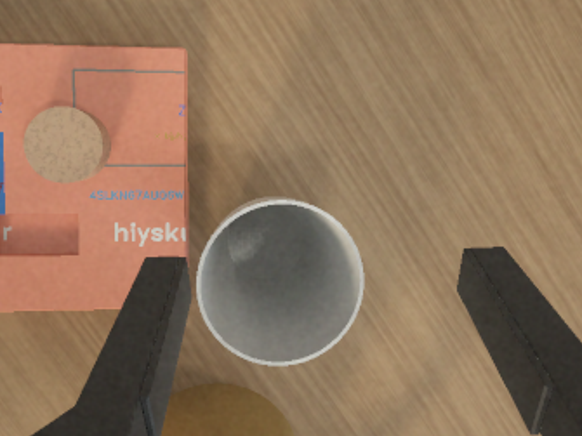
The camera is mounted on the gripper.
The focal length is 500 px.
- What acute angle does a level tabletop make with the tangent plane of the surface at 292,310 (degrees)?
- 84 degrees
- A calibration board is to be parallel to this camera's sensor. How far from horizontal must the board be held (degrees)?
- 10 degrees
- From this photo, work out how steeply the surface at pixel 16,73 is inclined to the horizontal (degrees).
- 0 degrees
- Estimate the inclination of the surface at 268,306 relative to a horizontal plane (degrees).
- 83 degrees
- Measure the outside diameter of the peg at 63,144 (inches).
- 1 inch
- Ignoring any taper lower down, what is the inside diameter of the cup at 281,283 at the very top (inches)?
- 2 inches
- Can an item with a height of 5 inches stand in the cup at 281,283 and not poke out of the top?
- no
